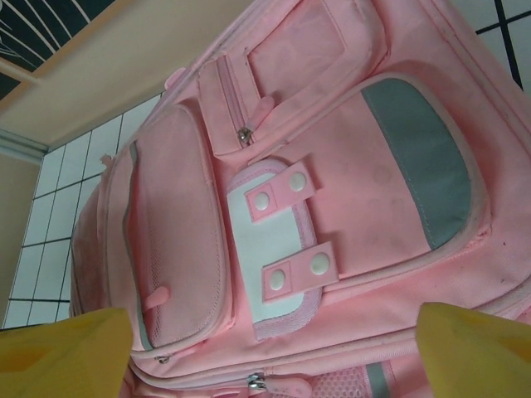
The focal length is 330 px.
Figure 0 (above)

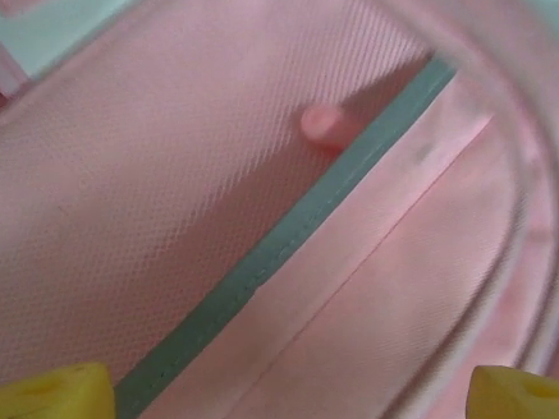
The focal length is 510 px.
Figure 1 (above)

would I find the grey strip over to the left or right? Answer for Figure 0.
right
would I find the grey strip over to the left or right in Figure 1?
left
